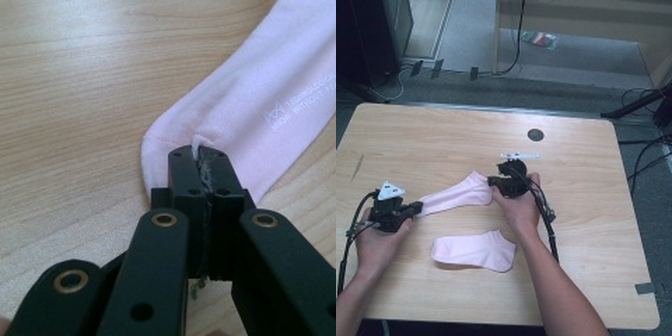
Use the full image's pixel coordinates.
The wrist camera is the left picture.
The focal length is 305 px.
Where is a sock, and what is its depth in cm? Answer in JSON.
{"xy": [294, 84], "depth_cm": 13.8}
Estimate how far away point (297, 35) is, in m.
0.153
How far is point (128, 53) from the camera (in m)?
0.146
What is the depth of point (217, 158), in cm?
9.5
